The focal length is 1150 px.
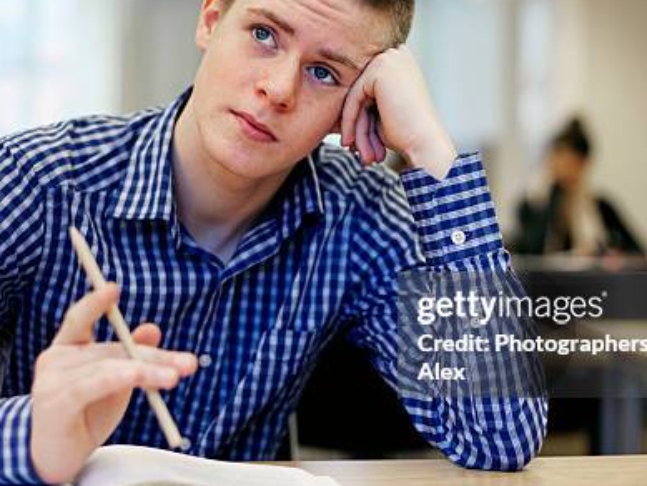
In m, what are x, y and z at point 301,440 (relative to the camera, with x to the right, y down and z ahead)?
(-0.03, 0.29, 1.67)

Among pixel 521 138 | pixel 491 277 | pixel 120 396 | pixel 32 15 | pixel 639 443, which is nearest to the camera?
pixel 120 396

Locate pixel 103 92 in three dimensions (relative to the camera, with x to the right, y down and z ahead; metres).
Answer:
(-1.63, -1.12, 8.47)

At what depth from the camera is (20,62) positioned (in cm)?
840

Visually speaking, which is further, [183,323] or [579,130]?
[579,130]

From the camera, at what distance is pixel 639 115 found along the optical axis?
22.4 feet

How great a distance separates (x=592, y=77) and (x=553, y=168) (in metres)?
1.84

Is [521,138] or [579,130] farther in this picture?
[521,138]

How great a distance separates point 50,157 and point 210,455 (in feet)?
1.25

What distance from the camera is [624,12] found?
6.80m

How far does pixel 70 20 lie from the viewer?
8.49 metres

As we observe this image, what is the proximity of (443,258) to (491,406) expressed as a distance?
0.18 m

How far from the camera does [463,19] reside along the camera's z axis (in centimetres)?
777

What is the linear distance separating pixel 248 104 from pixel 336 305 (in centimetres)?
28

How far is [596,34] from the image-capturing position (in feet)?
22.1

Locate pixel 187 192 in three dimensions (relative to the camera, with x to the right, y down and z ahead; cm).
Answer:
(-16, -6, 133)

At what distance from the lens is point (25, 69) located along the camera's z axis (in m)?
8.40

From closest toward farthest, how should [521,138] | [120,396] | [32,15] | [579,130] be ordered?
[120,396]
[579,130]
[521,138]
[32,15]

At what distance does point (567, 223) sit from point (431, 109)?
393 centimetres

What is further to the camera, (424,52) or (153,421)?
(424,52)

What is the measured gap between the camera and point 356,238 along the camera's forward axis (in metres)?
1.37

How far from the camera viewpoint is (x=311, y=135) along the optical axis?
4.06 ft
